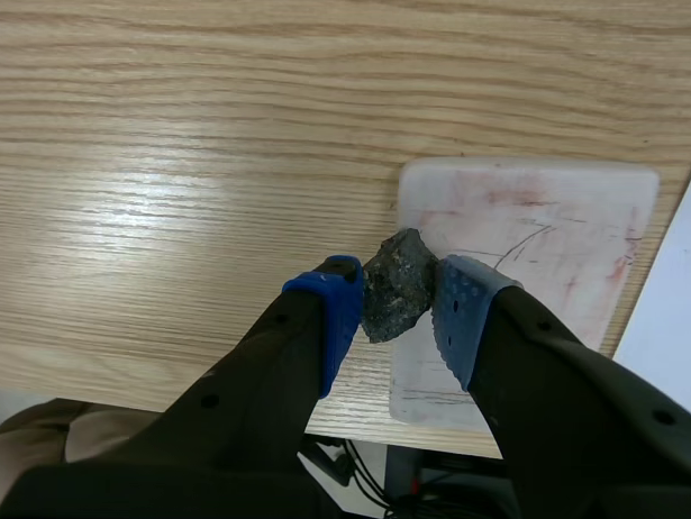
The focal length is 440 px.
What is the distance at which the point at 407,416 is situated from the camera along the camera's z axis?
0.504ft

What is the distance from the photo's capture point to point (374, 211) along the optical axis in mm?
127

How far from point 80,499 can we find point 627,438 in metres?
0.078

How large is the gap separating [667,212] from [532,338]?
0.057 m

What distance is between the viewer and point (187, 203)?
0.136 m

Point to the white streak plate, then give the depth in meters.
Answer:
(547, 249), 0.110 meters

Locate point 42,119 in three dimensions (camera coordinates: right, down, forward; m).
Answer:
(-0.088, -0.041, 0.129)

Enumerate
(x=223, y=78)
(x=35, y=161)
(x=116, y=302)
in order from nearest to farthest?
(x=223, y=78) < (x=35, y=161) < (x=116, y=302)

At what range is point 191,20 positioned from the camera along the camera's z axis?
0.355 feet

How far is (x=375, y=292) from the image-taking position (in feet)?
0.446

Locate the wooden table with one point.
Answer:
[155, 160]

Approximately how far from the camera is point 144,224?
0.142 meters

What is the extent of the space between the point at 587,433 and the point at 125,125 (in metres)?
0.135

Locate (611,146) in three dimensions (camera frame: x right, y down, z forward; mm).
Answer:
(65, -28, 108)

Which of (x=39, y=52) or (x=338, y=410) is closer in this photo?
(x=39, y=52)

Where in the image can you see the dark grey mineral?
[398, 279]

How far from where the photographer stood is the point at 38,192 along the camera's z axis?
143 mm

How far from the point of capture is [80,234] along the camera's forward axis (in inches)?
5.86

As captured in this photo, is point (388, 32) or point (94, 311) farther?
point (94, 311)

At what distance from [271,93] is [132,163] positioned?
0.049 meters
